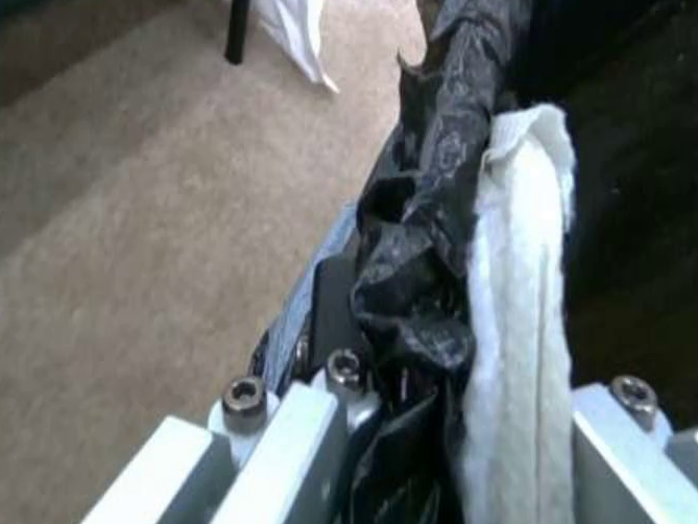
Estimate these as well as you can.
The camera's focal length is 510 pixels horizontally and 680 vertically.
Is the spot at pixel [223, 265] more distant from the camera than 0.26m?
Yes
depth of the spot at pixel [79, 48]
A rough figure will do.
63cm
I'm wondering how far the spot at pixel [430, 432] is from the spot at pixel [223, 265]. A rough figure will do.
47cm
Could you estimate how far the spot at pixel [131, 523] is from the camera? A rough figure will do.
7cm
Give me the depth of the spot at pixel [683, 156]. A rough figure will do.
19cm
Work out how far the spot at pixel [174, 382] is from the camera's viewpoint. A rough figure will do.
46cm
